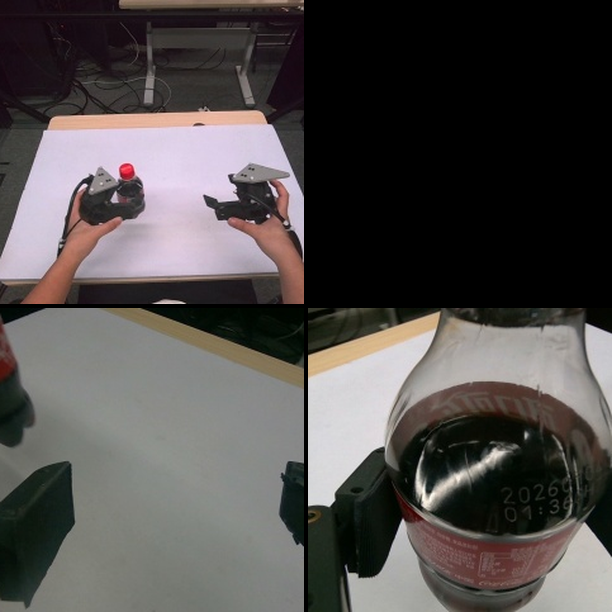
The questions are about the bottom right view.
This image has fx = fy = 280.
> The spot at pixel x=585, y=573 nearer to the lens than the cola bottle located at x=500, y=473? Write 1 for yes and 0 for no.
0
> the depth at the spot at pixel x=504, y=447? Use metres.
That's 0.068 metres.
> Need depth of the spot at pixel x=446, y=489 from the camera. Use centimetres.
The depth is 7.0 centimetres.
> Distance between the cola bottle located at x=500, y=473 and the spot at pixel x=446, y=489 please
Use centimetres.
Close to 1.4 centimetres.
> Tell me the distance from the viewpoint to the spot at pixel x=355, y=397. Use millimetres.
Depth: 356 millimetres.
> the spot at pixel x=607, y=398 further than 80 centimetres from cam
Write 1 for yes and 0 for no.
0
